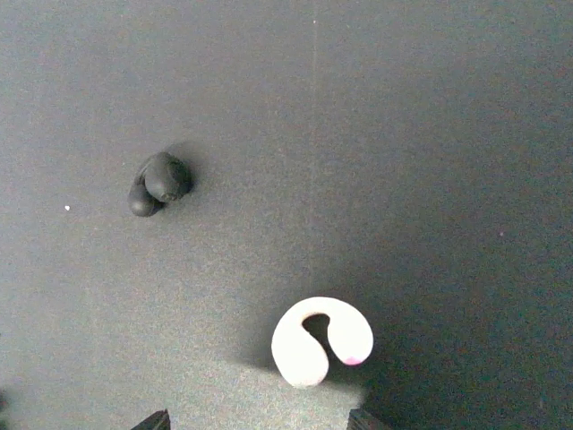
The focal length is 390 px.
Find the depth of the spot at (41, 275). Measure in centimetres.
17.6 cm
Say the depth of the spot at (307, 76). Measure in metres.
0.128 m
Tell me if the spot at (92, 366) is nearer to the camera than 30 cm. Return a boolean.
true
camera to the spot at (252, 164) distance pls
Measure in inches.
5.3 in
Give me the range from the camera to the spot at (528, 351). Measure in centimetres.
9.7 cm
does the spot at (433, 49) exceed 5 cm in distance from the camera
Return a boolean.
true
